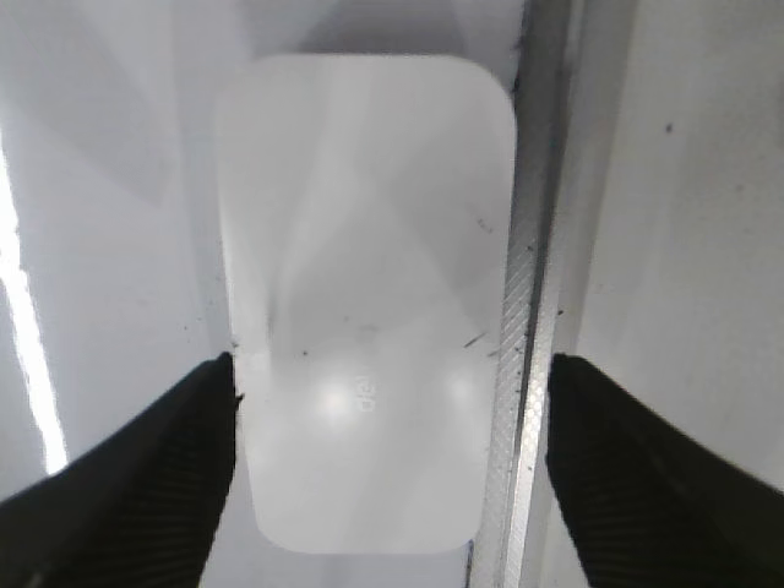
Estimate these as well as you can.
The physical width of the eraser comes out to 59 millimeters.
